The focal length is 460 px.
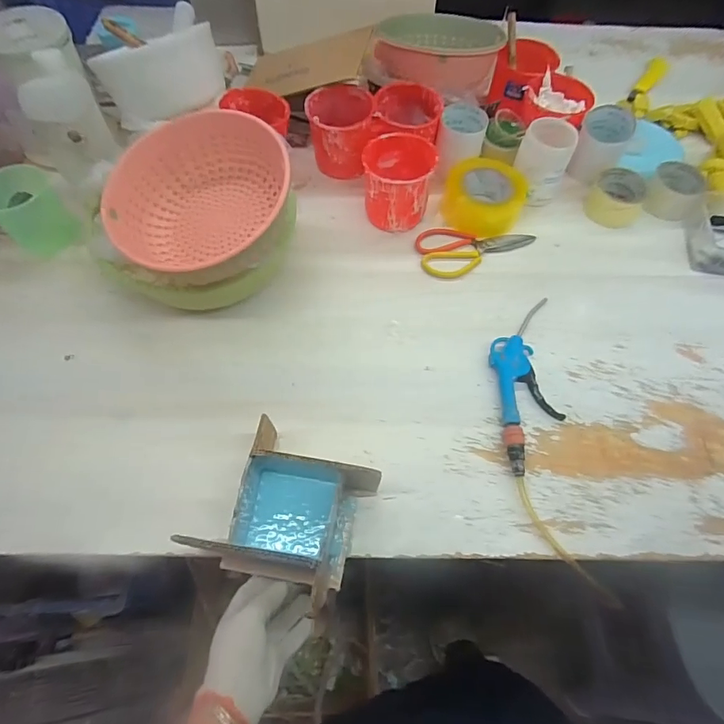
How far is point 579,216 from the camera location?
813mm

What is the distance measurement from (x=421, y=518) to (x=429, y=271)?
38.0cm

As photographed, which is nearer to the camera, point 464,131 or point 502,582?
point 464,131

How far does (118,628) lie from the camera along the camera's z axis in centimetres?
91.6

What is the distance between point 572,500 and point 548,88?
697 millimetres

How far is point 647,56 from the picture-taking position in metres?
1.024

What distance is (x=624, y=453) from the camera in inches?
24.08

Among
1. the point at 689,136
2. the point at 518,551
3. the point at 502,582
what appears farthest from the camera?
the point at 502,582

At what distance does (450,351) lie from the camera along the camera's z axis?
0.689m

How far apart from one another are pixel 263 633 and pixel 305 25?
3.656 ft

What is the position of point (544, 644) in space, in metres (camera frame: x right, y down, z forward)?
(0.454, 0.701, 1.135)

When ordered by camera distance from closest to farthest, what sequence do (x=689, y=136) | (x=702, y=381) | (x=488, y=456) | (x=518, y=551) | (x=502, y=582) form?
(x=518, y=551) → (x=488, y=456) → (x=702, y=381) → (x=689, y=136) → (x=502, y=582)

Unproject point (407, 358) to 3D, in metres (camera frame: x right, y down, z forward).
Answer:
(0.068, -0.005, 0.692)

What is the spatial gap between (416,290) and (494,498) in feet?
1.086

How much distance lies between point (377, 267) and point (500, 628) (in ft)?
3.341

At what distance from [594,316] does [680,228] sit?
0.269m

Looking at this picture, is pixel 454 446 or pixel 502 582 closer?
pixel 454 446

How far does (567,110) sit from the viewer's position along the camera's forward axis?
0.808 m

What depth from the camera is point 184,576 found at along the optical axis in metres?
0.986

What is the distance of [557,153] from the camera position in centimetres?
74.1

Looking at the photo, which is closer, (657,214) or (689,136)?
(657,214)

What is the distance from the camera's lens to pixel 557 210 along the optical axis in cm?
80.7

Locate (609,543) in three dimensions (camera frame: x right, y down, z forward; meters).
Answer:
(0.302, 0.221, 0.558)
